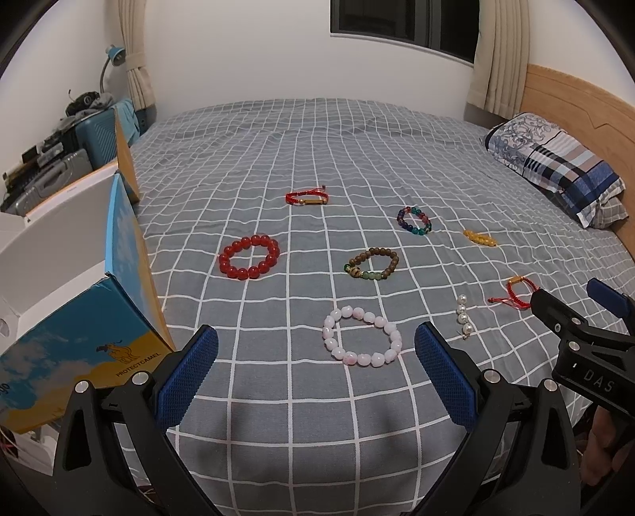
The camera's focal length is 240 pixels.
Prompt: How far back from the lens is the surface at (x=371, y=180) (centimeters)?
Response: 47.4

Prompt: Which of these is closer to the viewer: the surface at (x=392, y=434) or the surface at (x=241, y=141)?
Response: surface at (x=392, y=434)

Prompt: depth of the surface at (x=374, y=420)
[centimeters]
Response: 15.7

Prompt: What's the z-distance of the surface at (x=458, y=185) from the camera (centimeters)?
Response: 50.5

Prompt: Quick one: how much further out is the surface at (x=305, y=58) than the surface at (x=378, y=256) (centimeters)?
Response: 56.1

